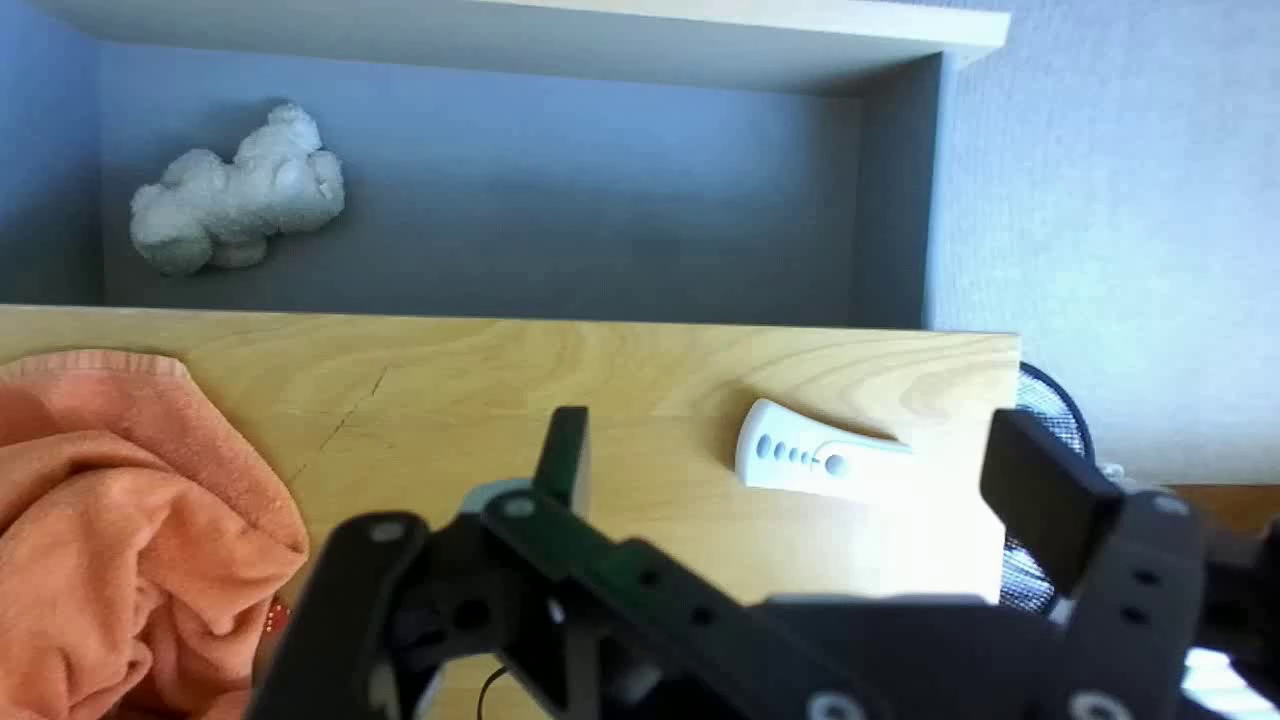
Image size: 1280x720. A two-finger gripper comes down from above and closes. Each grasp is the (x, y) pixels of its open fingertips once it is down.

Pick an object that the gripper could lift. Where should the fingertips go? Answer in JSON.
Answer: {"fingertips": [[805, 509], [838, 413]]}

